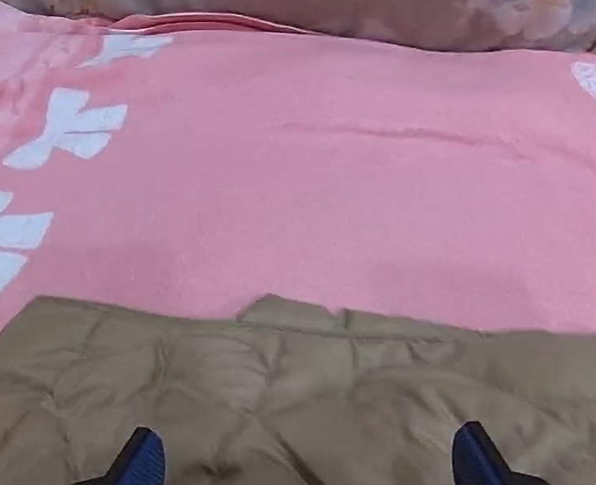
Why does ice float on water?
Ice floats because it is less dense than liquid water.
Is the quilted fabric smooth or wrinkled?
Puckered and wrinkled
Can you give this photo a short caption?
Quilted fabric lying on patterned bedding
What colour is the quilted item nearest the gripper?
It is an olive-brown colour.
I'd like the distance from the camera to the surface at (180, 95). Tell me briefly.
44.6cm from the camera.
